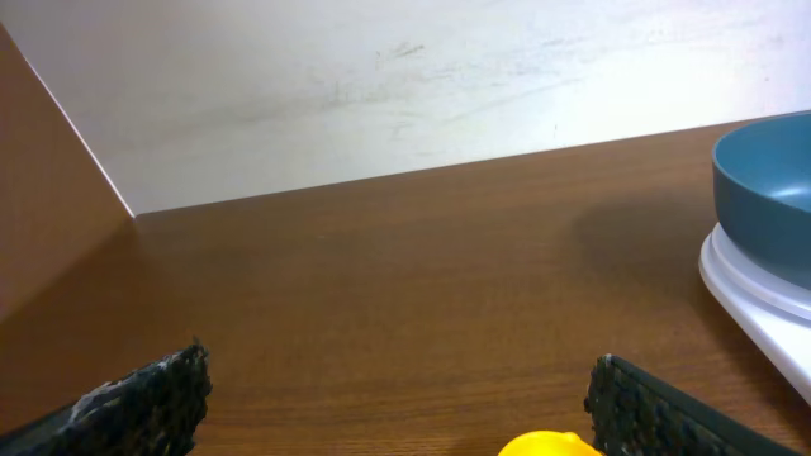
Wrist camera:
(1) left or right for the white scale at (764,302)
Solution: right
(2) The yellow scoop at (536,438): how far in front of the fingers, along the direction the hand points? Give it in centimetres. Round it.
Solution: 7
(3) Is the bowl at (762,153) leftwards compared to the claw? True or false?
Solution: False
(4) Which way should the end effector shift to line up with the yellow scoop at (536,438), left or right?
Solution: right
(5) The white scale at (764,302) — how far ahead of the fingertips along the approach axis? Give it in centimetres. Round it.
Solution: 14
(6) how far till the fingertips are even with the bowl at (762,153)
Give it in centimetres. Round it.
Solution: 24
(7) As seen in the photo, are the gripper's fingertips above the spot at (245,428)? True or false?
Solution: True
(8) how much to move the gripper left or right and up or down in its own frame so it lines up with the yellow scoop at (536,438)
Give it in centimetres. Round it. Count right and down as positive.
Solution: [7, 12]
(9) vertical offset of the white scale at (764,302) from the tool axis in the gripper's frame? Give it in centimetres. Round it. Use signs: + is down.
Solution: 8
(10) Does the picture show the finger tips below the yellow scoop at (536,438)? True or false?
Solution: False
